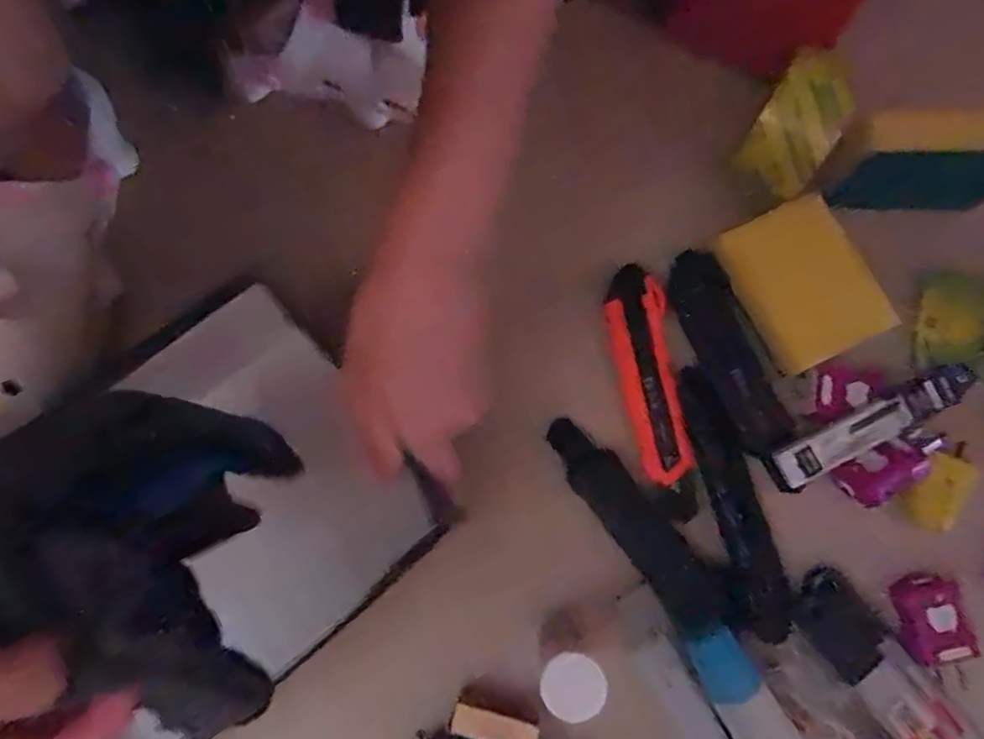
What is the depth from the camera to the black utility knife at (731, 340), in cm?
40.9
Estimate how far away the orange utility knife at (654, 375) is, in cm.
41.3
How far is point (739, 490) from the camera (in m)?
0.390
